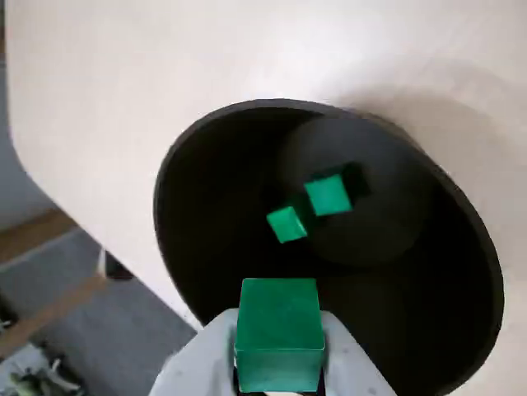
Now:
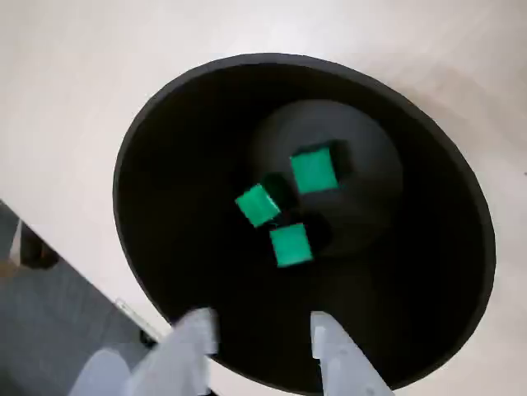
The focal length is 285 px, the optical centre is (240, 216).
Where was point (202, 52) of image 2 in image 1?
[219, 86]
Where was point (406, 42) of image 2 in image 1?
[413, 46]
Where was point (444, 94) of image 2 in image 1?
[463, 92]
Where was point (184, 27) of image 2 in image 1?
[202, 66]
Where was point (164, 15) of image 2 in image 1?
[184, 58]
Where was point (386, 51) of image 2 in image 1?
[394, 58]
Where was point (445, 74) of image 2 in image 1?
[462, 72]
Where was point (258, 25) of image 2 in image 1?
[266, 54]
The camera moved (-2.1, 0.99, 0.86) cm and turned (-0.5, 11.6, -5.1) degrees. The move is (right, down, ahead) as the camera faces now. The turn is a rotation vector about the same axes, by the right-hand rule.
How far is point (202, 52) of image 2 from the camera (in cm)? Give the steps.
Match in image 1: (219, 86)
Lens distortion: small
Without the rotation = (219, 86) rotated by (0.5, -11.6, 5.1) degrees = (172, 75)
Disparity in x = 172 − 202 = -30 px
Pixels from centre = 172 − 240 = -68 px
Depth = (focal length × move right − pixels from centre × move ahead) ÷ disparity = (285 × (-2.1) − (-68) × 0.86) ÷ (-30) = (-598.5 − (-58.48)) ÷ (-30) = -540.02 ÷ (-30) = 18.0 cm
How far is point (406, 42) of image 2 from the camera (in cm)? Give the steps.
Match in image 1: (413, 46)
Lens distortion: small
Without the rotation = (413, 46) rotated by (0.5, -11.6, 5.1) degrees = (355, 71)
Disparity in x = 355 − 406 = -51 px
Pixels from centre = 355 − 240 = 115 px
Depth = (focal length × move right − pixels from centre × move ahead) ÷ disparity = (285 × (-2.1) − 115 × 0.86) ÷ (-51) = (-598.5 − 98.9) ÷ (-51) = -697.4 ÷ (-51) = 13.7 cm
